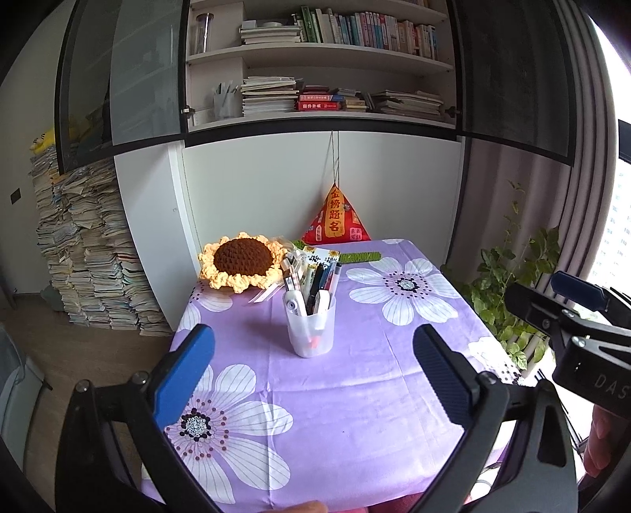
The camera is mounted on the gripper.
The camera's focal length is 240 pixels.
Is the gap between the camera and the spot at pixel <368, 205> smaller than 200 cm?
yes
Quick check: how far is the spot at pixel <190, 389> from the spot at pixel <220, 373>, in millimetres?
about 286 mm
